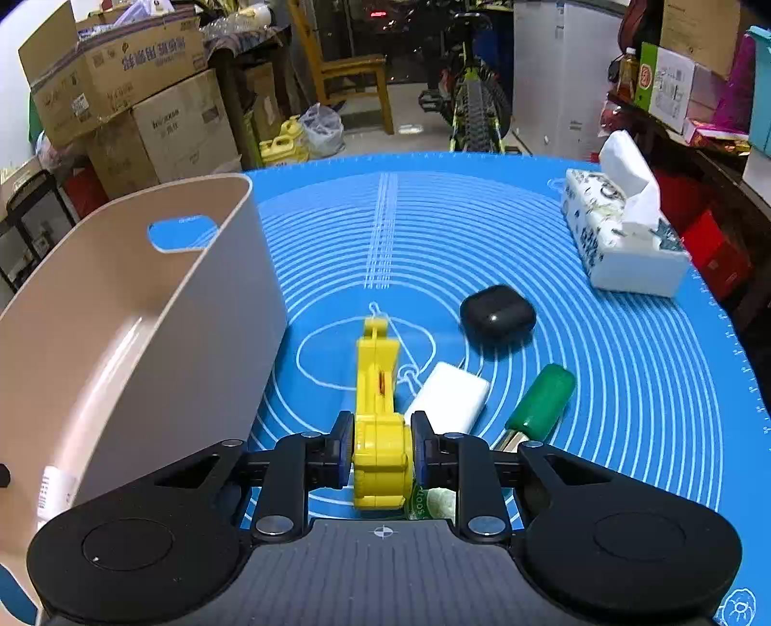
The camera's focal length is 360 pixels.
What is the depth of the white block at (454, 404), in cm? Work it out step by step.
Physical size ≈ 3.6 cm
Endpoints: (420, 390), (479, 415)
Apparent size = √((479 − 420)² + (415 − 390)²) = 64 px
Depth = focal length × physical size / apparent size = 360 × 3.6 / 64 = 20.2 cm
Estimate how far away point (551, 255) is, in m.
0.297
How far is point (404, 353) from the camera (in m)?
0.248
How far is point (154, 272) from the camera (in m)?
0.273
